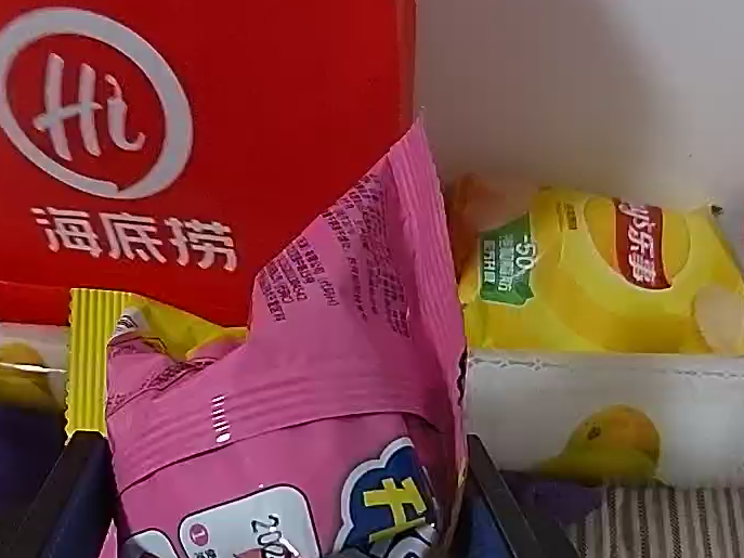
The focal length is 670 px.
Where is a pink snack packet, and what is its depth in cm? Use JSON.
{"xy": [284, 465], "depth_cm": 8.6}
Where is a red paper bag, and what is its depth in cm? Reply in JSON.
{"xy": [121, 5], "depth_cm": 19.6}
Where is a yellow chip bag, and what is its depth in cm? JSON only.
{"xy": [561, 269], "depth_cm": 28.8}
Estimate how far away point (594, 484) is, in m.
0.228
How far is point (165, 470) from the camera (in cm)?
9.3
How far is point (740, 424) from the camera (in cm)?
21.2
